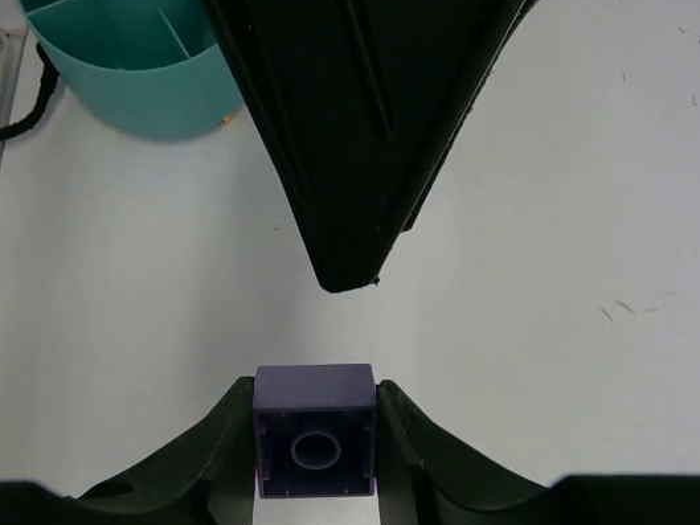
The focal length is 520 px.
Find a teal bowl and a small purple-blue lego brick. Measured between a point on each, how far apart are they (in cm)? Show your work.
Teal bowl: pixel (138, 56), depth: about 35.1 cm
Small purple-blue lego brick: pixel (314, 410), depth: about 12.6 cm
Difference across the image: about 23.6 cm
Depth difference = 35.1 - 12.6 = 22.5 cm
Total distance = sqrt(difference across the image^2 + depth difference^2) = sqrt(23.6^2 + 22.5^2) = 32.6 cm
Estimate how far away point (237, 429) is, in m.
0.11
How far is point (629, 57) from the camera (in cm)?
45.4
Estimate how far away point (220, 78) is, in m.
0.34
